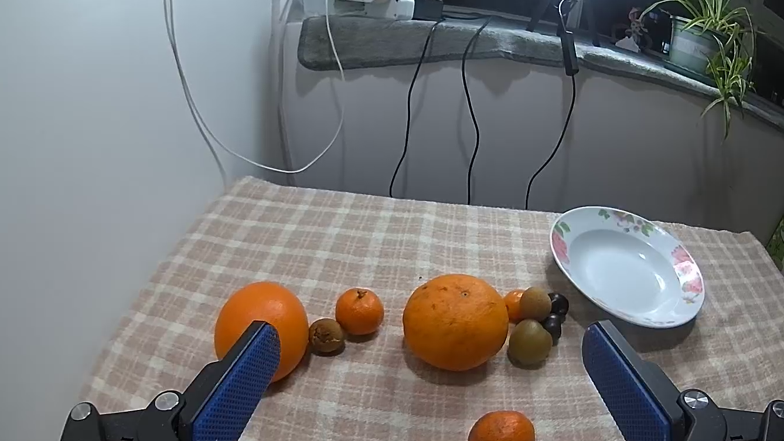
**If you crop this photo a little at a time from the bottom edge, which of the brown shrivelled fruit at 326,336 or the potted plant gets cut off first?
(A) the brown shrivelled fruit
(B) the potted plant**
A

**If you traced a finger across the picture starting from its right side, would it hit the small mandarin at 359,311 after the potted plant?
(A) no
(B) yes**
B

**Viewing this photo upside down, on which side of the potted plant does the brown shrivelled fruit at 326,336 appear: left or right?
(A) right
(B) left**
A

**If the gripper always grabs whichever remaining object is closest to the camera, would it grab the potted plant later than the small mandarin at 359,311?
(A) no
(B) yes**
B

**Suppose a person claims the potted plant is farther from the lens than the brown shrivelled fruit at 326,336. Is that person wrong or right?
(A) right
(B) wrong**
A

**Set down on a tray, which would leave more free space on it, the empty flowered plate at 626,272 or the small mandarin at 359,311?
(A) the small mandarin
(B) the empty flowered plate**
A

